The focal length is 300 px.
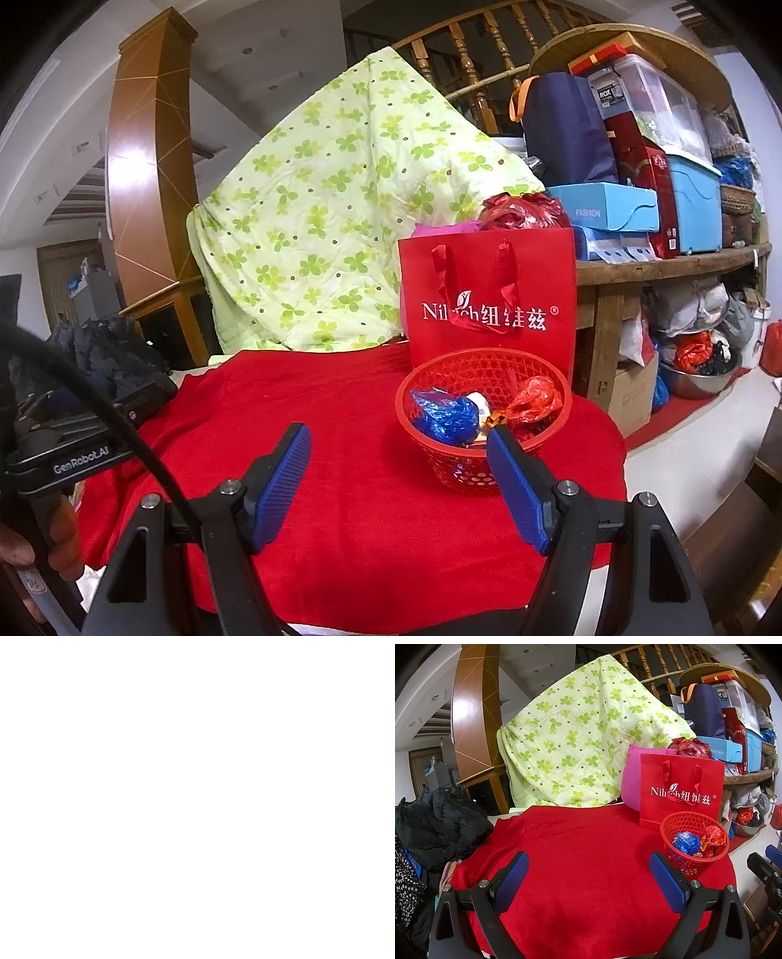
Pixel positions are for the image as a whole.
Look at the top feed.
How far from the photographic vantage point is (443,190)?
2.614 feet

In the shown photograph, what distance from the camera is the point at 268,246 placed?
1.178 m

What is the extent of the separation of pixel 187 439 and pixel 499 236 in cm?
88.6

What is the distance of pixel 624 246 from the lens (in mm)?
552

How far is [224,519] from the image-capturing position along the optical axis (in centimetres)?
6.5

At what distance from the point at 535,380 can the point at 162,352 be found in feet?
4.838

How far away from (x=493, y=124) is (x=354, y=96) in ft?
2.253

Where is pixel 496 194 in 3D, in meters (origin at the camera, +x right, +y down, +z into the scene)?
(0.255, -0.382, 0.667)

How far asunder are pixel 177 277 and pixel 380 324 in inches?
36.16

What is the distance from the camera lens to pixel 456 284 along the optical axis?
54.5 centimetres

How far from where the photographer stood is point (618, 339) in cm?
60.6

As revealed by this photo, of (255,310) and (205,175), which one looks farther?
(205,175)

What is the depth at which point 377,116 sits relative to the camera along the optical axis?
94.8 cm

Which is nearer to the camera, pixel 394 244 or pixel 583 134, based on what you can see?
pixel 583 134

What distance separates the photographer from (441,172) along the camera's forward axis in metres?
0.783

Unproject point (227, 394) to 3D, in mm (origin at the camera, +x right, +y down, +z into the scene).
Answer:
(-534, 159, 833)

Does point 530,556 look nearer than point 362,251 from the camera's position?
Yes
